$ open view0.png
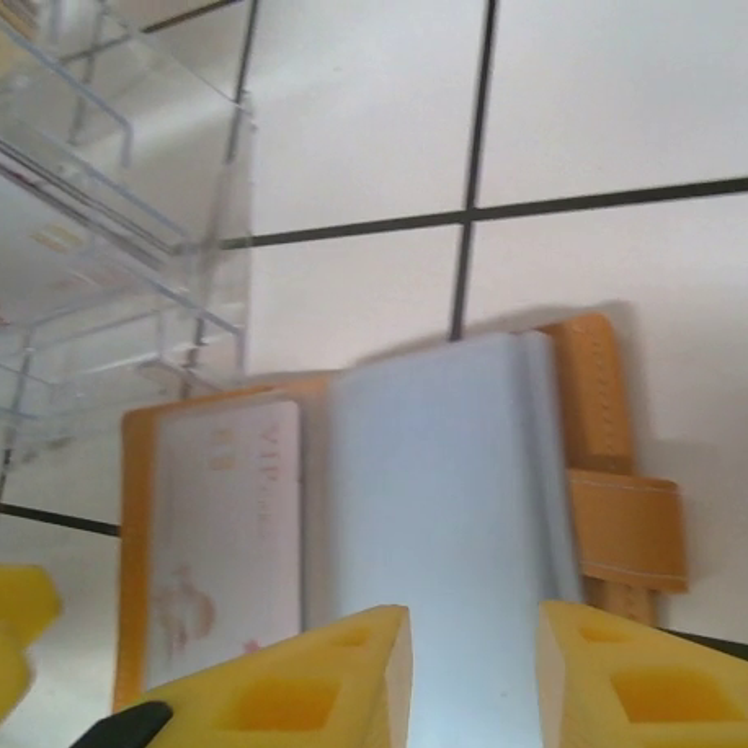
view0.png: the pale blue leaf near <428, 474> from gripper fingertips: 6 centimetres
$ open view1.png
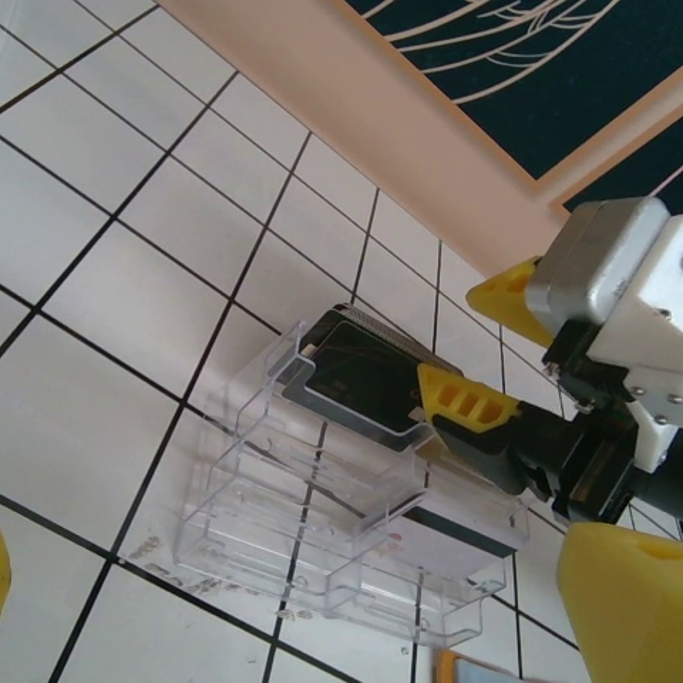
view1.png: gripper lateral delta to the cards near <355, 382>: 4 centimetres to the right
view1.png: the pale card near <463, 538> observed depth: 33 centimetres
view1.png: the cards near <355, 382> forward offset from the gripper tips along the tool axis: 18 centimetres
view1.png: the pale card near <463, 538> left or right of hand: Right
